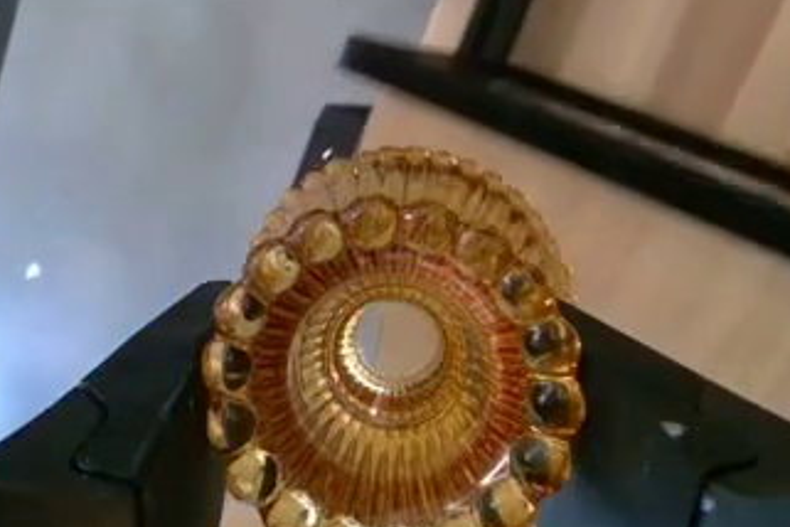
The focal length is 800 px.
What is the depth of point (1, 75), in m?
1.744
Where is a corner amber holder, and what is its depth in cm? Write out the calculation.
Position in the image: (397, 471)
Edge pixels: (205, 380), (578, 349)
Apparent size = √((578 − 205)² + (380 − 349)²) = 374 px
Actual size ≈ 3.7 cm
Depth = focal length × actual size ÷ apparent size = 800 × 3.7 ÷ 374 = 7.9 cm
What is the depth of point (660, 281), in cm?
23.8
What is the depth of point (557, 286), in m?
0.079
